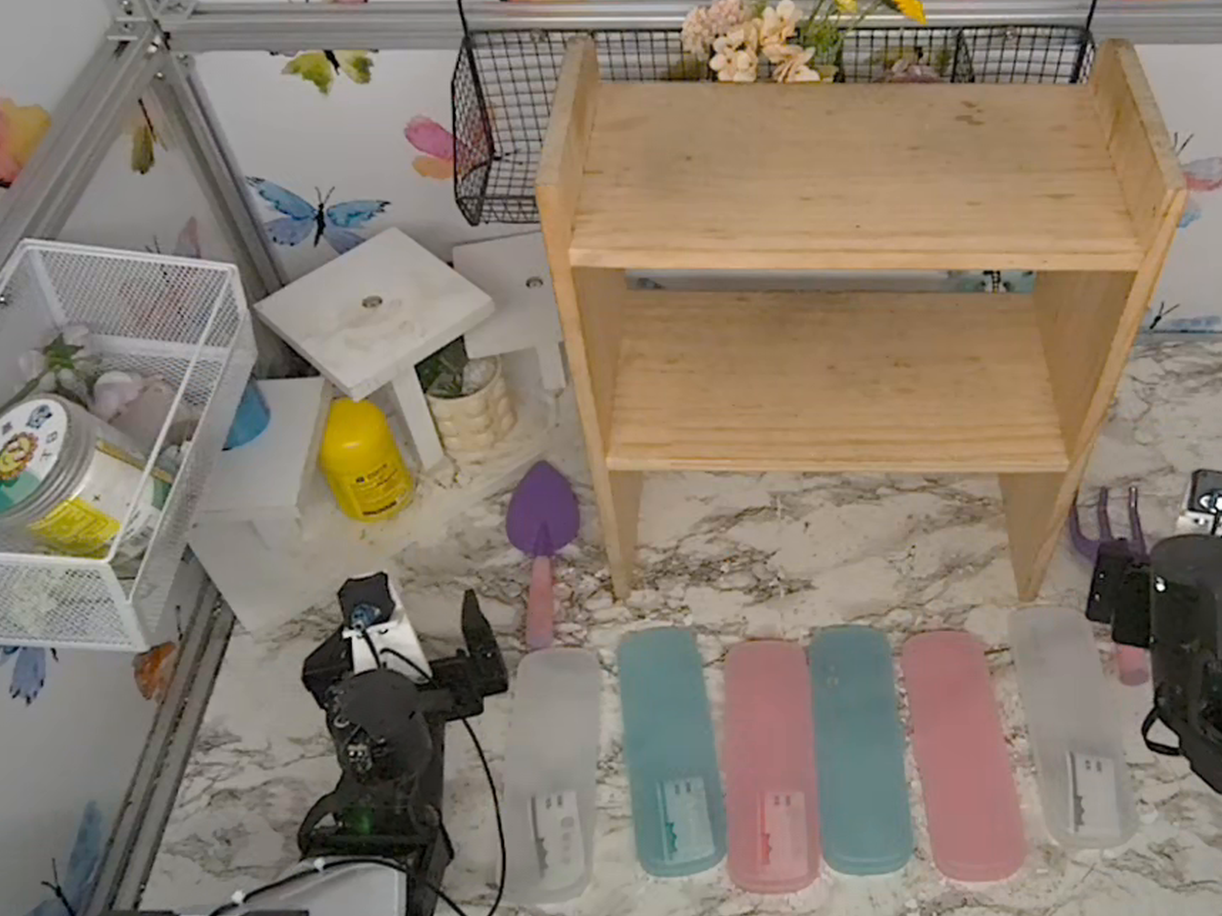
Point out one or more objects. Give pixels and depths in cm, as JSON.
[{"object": "black wire basket", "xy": [497, 93], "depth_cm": 98.7}, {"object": "yellow bottle", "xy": [363, 462], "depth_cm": 99.4}, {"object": "small white stool", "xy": [369, 318], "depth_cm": 94.2}, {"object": "small potted plant", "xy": [469, 398], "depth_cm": 106.5}, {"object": "purple toy trowel", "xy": [543, 507], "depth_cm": 109.4}, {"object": "artificial flower stem in basket", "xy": [103, 391], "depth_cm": 76.6}]
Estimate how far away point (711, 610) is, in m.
1.019
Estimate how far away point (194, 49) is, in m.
0.971
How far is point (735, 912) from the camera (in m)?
0.844
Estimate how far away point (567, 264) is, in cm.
69.9
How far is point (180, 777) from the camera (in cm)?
91.8
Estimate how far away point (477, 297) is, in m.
0.956
